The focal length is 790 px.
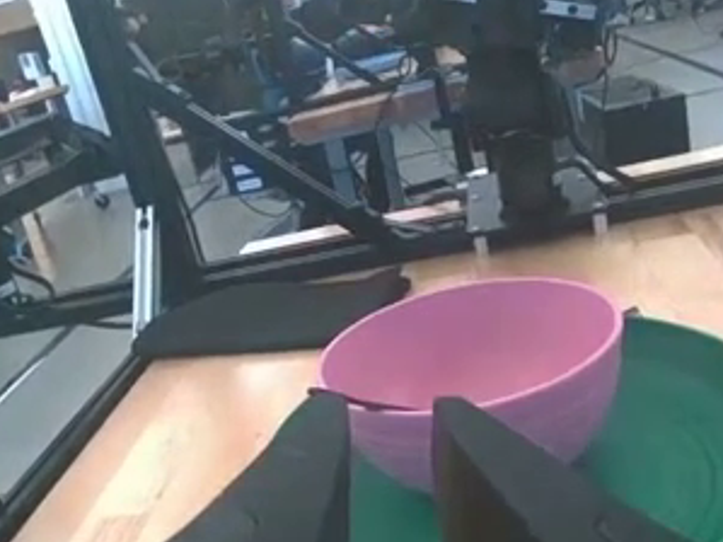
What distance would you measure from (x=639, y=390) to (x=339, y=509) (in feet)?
1.256

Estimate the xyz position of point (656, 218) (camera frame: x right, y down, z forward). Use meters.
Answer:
(0.260, -0.045, 0.711)

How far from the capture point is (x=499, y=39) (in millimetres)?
581

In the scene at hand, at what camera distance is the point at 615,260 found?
645 millimetres

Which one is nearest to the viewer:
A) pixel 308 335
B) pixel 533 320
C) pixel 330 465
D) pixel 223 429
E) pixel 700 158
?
pixel 330 465

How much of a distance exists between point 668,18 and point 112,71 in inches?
205.07

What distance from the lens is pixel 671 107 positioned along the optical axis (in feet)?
7.885

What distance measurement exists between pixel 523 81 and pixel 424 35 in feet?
0.468

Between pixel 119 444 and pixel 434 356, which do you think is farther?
pixel 119 444

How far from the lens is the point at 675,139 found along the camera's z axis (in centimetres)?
242.4

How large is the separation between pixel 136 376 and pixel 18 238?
1.074 ft

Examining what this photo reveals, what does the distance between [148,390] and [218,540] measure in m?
0.590

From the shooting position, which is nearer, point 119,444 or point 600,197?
point 119,444

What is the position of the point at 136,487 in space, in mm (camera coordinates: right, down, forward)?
(-145, 140, 489)

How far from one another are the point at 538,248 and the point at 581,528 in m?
0.665

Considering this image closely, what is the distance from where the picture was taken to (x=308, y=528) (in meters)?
0.070

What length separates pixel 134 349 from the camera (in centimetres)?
70.4

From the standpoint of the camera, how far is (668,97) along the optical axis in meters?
2.391

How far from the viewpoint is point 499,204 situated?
73.1cm

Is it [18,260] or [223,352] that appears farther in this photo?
[18,260]

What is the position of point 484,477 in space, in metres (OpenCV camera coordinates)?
(0.013, 0.021, 0.080)

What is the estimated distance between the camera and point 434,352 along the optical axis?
1.523 ft

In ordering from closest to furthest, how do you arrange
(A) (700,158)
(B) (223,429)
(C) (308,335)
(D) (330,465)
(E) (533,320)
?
(D) (330,465)
(E) (533,320)
(B) (223,429)
(C) (308,335)
(A) (700,158)
